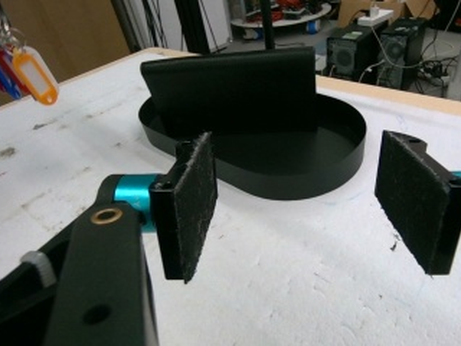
Query: Check whether the tags measures more than 1cm from side to side.
1. Yes 2. No
Result: 1
Query: Depth to the black tray, please.
1. 34cm 2. 61cm
Result: 1
